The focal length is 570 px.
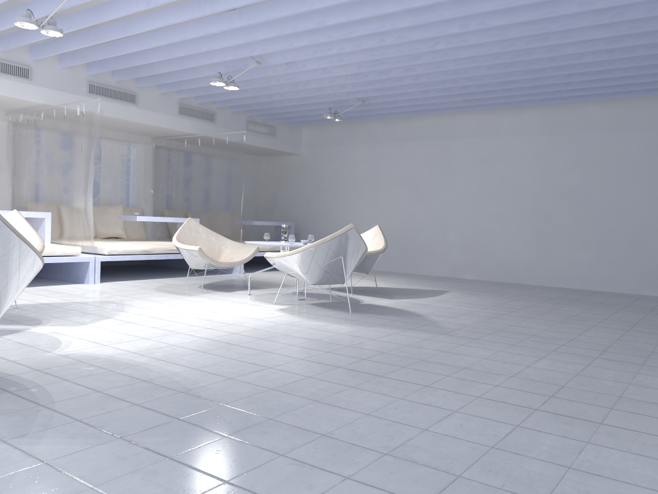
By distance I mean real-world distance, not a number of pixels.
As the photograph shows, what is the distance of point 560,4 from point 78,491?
4621 mm

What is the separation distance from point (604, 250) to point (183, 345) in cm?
624

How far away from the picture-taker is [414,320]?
4592mm

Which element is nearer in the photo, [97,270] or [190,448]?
[190,448]

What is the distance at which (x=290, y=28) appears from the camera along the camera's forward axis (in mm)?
5145

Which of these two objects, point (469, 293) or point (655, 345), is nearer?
point (655, 345)

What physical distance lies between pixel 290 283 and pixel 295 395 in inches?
177

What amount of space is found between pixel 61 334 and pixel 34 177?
4062 mm

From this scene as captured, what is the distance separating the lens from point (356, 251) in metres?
4.98

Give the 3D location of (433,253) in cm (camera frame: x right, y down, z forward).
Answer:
(165, 11, 902)

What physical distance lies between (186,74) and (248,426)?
5833mm

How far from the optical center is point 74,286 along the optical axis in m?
5.85

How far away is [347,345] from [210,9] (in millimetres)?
3059

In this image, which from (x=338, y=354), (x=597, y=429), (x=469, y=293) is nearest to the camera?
(x=597, y=429)

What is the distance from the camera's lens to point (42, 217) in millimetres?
6413

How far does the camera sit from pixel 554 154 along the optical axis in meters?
7.94

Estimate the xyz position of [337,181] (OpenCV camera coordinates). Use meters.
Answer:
(0.14, -1.16, 10.07)

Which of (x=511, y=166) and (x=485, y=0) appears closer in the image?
(x=485, y=0)

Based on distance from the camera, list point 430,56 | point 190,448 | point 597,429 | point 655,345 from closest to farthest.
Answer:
point 190,448 → point 597,429 → point 655,345 → point 430,56

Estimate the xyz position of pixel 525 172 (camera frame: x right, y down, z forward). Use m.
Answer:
(2.82, -1.06, 8.17)

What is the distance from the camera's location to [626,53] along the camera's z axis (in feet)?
17.9

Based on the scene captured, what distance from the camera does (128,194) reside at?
29.4 feet

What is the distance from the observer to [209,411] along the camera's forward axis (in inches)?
86.8
